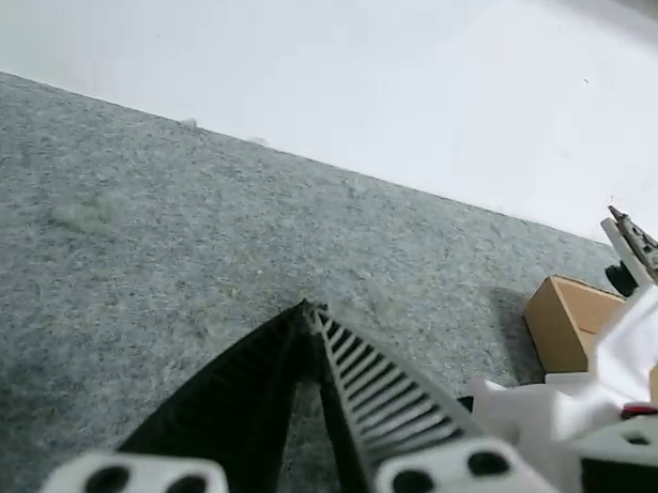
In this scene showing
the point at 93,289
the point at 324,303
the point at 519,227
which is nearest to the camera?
the point at 93,289

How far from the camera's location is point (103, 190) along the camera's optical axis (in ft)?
1.06

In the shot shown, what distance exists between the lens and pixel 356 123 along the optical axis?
451 mm

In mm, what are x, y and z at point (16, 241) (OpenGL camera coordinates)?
(-170, 3, -265)

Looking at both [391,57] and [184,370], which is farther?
[391,57]

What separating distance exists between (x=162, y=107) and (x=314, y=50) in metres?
0.14

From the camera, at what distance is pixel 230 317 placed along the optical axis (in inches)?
10.85

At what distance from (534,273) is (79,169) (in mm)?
386

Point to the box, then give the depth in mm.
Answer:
[572, 324], 322 mm

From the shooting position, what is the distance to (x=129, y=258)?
284mm

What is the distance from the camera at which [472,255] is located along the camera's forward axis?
43.2cm

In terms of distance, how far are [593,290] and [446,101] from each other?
207mm

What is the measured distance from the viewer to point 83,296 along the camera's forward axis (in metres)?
0.25

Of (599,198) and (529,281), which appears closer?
(529,281)

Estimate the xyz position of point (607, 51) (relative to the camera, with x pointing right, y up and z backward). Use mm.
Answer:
(249, 174, -432)

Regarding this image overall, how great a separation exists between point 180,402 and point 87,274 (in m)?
0.20

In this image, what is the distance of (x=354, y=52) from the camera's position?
16.19 inches

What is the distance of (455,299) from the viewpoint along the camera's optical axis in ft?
1.21
